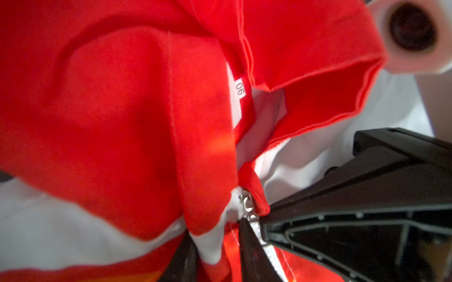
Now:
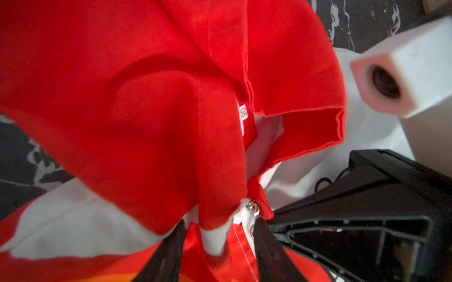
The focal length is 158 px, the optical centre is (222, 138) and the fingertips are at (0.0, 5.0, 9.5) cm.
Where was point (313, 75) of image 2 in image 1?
[332, 23]
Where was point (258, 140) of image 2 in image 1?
[257, 125]
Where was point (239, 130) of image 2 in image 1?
[228, 105]
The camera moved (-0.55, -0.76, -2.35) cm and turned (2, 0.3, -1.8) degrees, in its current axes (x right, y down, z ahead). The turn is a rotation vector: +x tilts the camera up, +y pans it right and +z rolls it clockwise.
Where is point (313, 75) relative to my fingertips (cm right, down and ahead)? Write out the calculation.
In image 1: (332, 23)
Lens distortion: small
With the camera's turn undone = (332, 23) rotated by (-2, -0.3, 1.8) degrees = (332, 35)
Parallax in y = 35 - 75 = -40 px
Pixels from centre = 35 - 138 = -103 px
Depth = (focal length * move down - pixels from centre * move ahead) / parallax = (158 * (-0.76) - (-103) * (-2.35)) / (-40) = (-120.08 - 242.05) / (-40) = -362.13 / (-40) = 9.1 cm
Right of the camera ≈ 5.2 cm
Down from the camera ≈ -3.4 cm
From the fingertips = (right, down, depth) - fingertips = (5.2, -3.4, 9.1) - (0.0, 5.0, 9.5) = (5.2, -8.4, -0.4) cm
Would the fingertips close on that exact spot? no
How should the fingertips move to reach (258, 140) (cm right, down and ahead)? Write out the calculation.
In image 1: (257, 125)
Lens distortion: small
With the camera's turn undone = (257, 125) rotated by (-2, -0.3, 1.8) degrees = (256, 132)
Parallax in y = 132 - 140 = -8 px, too small to triangulate
Depth by eye ≈ 11.4 cm
Right of the camera = (x - centre x) * depth / focal length = (258 - 222) * 11.4 / 158 = 2.6 cm
Down from the camera = (y - centre y) * depth / focal length = (140 - 138) * 11.4 / 158 = 0.1 cm
From the fingertips = (right, down, depth) - fingertips = (2.6, 0.1, 11.4) - (0.0, 5.0, 9.5) = (2.6, -4.9, 1.9) cm
Would the fingertips close on that exact spot? no
